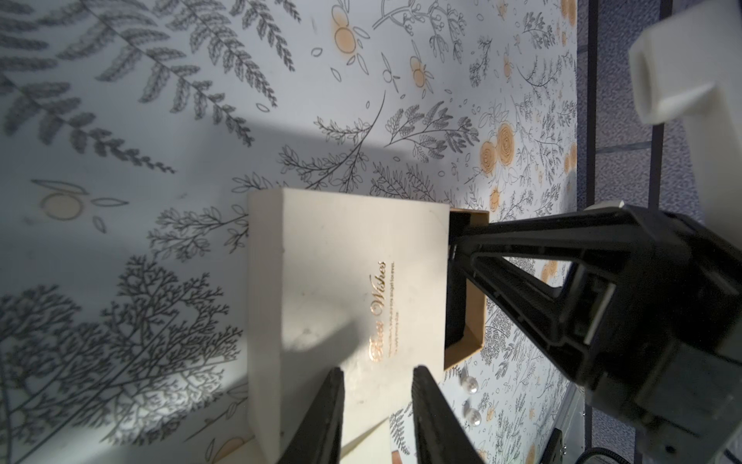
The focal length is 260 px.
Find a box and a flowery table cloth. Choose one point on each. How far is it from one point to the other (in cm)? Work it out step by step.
Box: pixel (349, 256), depth: about 9.6 cm
Flowery table cloth: pixel (171, 105), depth: about 8.9 cm
Offset in the image plane: about 7.8 cm
Depth offset = 9.6 - 8.9 = 0.7 cm
Distance = sqrt(offset in the image plane^2 + depth offset^2) = sqrt(7.8^2 + 0.7^2) = 7.8 cm
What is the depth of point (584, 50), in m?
0.453
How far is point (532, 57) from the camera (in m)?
0.296
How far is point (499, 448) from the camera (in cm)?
29.6
